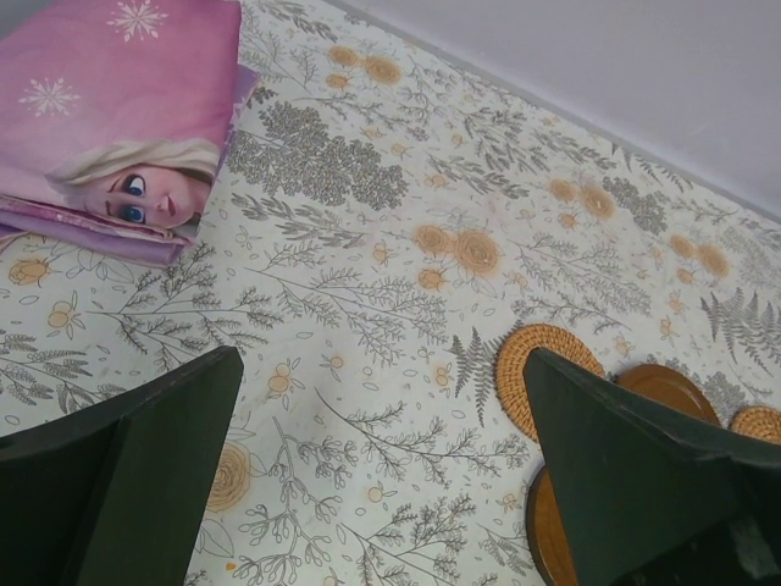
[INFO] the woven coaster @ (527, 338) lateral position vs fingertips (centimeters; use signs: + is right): 11
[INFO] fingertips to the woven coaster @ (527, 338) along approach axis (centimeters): 14
